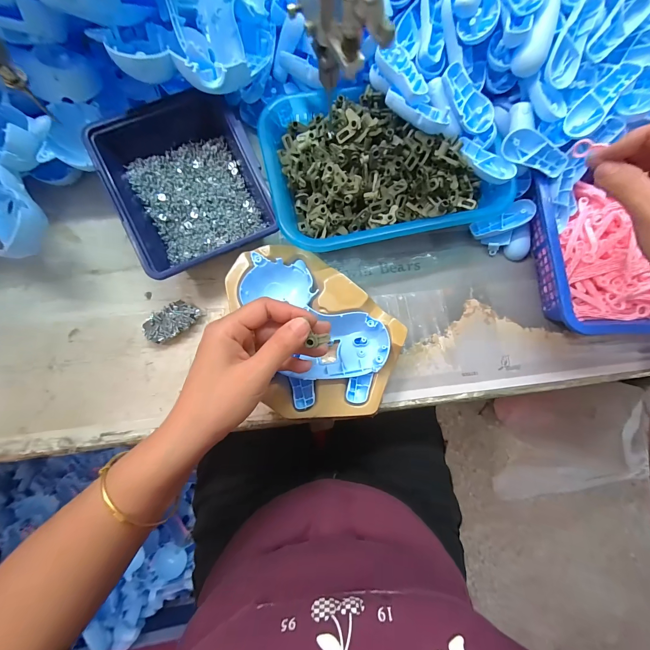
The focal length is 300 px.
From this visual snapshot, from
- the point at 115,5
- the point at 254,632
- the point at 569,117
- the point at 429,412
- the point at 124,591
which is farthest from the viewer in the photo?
the point at 124,591

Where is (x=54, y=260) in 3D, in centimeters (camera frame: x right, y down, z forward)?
(-31.0, -7.4, 34.1)

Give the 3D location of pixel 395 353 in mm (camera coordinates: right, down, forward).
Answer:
(70, 28, 293)

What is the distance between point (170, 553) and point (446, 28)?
3.308 feet

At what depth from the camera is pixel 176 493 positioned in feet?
0.756

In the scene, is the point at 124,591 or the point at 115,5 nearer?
the point at 115,5

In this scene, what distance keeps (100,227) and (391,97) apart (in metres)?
0.361

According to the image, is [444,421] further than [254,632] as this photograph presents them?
Yes

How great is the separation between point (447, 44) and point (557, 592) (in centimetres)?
136.6

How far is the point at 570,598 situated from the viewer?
879 millimetres

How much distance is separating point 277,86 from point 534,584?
54.93 inches

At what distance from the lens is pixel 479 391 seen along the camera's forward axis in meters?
0.334

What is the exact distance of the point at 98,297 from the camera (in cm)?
33.9

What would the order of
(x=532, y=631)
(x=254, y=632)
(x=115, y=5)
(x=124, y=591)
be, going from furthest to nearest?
1. (x=532, y=631)
2. (x=124, y=591)
3. (x=115, y=5)
4. (x=254, y=632)

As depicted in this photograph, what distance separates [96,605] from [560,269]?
19.72 inches

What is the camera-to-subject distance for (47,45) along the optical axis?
0.290 m

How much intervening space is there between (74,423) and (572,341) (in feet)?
1.871

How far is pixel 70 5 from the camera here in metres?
0.240

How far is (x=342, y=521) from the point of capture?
0.320m

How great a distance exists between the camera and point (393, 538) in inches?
11.98

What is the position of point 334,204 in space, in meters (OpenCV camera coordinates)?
(0.011, -0.135, 0.333)

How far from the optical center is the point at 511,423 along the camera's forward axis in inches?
38.34

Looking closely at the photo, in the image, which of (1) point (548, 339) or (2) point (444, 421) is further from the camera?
(2) point (444, 421)
